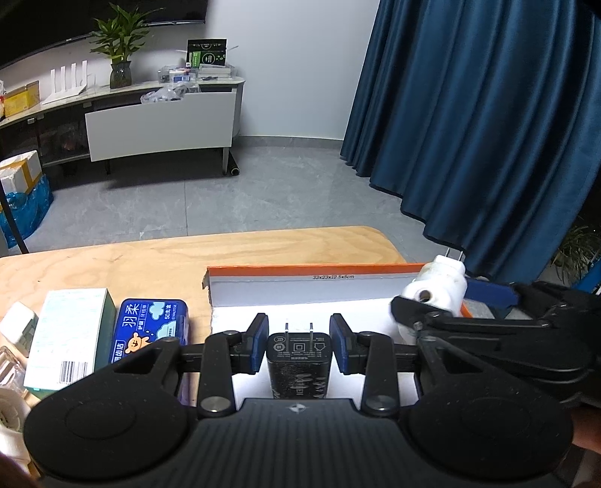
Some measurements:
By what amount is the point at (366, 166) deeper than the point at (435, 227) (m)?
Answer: Around 0.370 meters
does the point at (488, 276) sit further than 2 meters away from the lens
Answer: No
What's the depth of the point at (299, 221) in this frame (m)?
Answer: Around 1.091 meters
